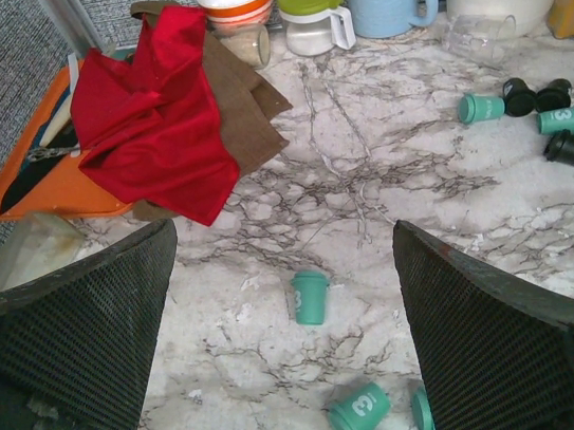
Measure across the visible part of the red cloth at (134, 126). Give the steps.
Actual size: about 18.1 cm
Opposite edges: (79, 139), (218, 109)
Size in the image = sqrt((218 - 79)^2 + (139 - 109)^2) = 142 px
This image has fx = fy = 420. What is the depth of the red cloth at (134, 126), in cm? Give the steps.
Depth = focal length * actual size / size in the image = 420 * 18.1 / 142 = 53.5 cm
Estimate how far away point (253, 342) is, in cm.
37.6
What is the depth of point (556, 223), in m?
0.396
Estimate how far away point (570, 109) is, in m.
0.435
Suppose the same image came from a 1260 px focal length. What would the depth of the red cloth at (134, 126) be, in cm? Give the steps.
Depth = focal length * actual size / size in the image = 1260 * 18.1 / 142 = 160.6 cm
